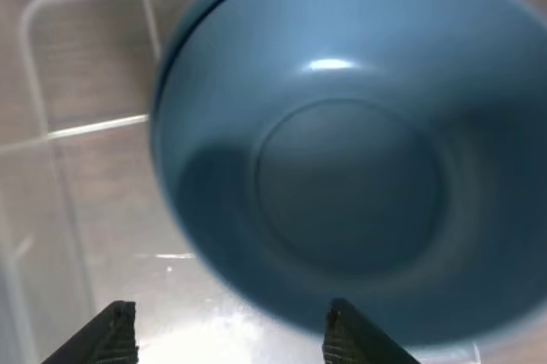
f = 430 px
### Dragging the blue bowl at pixel 383,131 to the right in the image: away from the centre or toward the centre?
Options: toward the centre | away from the centre
away from the centre

### After flipping this image so left swaps with right, is the container at pixel 3,28 on the right or left?
Options: left | right
right

